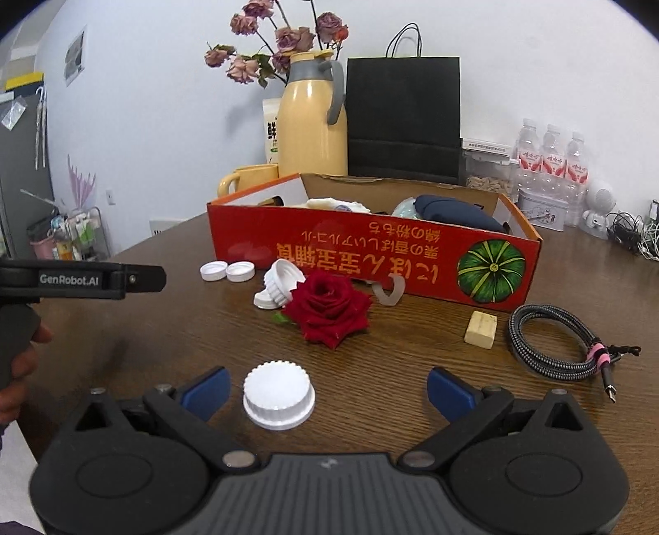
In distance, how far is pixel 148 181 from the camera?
1096 mm

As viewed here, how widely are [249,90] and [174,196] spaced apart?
542mm

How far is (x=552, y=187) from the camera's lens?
1.696ft

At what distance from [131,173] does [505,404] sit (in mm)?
1555

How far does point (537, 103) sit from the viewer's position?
1.572ft

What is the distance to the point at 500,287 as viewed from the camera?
0.762 ft

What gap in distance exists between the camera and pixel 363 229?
0.25m

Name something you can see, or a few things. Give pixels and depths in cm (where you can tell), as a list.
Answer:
- red cardboard box (371, 255): 26.5 cm
- coiled braided cable (552, 342)
- pale block (480, 329): 20.5 cm
- dark pouch (449, 210): 25.0 cm
- larger white ribbed cap (279, 394): 15.6 cm

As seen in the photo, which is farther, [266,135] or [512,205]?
[266,135]

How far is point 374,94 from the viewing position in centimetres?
55.3

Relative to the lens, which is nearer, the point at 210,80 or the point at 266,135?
the point at 266,135

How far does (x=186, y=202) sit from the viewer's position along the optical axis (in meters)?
1.06

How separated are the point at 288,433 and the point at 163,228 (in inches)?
51.03

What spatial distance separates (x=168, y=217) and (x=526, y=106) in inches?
51.68

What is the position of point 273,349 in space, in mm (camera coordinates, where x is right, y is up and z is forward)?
(-40, -37, 212)

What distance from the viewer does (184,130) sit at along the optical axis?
90.8 centimetres

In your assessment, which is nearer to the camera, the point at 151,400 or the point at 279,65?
the point at 151,400

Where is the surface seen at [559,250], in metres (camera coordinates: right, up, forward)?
(0.374, 0.076, 0.395)
